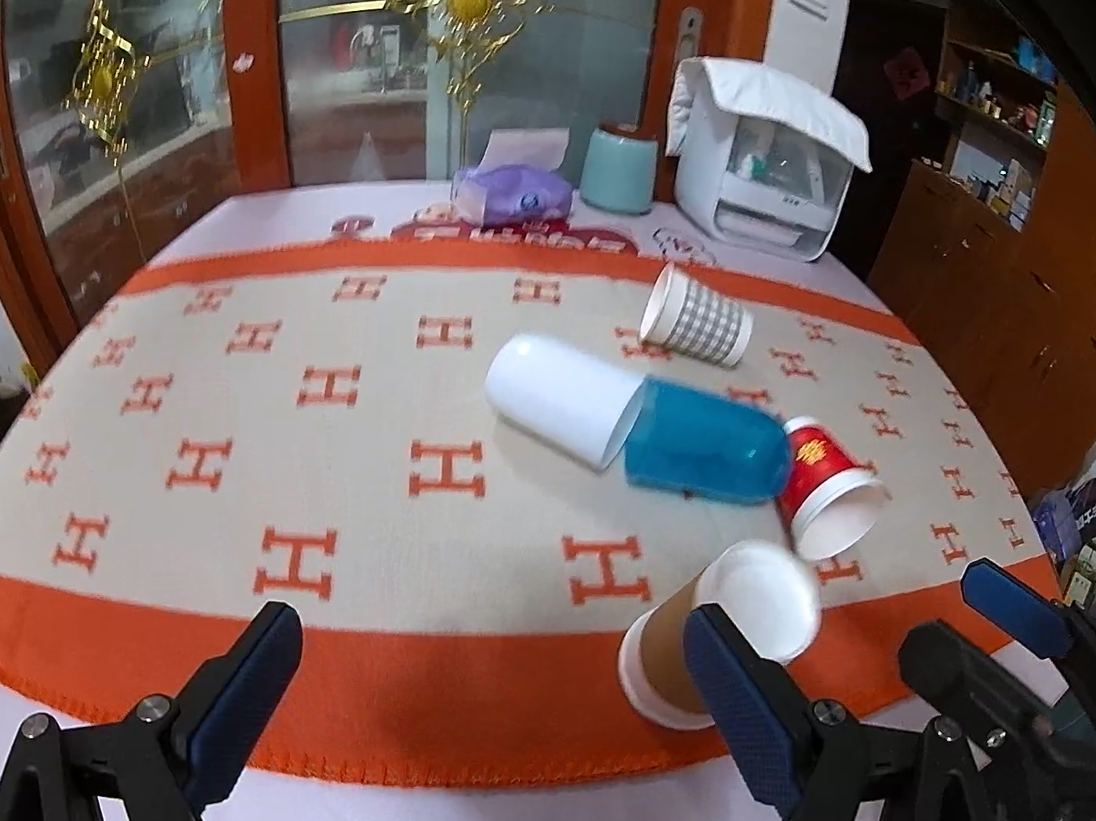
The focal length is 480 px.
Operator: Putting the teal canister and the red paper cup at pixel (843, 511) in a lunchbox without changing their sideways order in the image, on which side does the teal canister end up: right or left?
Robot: left
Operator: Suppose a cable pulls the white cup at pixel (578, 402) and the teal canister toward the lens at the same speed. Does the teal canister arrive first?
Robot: no
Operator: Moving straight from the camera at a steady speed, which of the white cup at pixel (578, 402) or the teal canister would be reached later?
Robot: the teal canister
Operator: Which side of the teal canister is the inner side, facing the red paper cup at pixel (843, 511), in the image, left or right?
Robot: right
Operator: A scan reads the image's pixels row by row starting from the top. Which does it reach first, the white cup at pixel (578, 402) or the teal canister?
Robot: the teal canister
